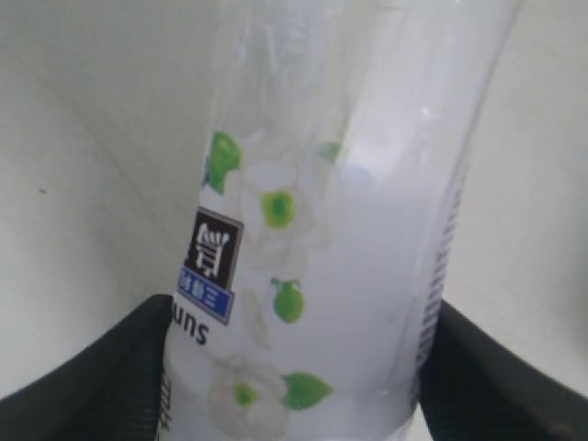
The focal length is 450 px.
| the surface at (140, 333) z distance from camera | 4 inches. |
| estimated depth of the surface at (543, 258) | 6 inches. |
| the surface at (143, 57) distance from lens | 6 inches. |
| the surface at (457, 261) depth estimate | 6 inches. |
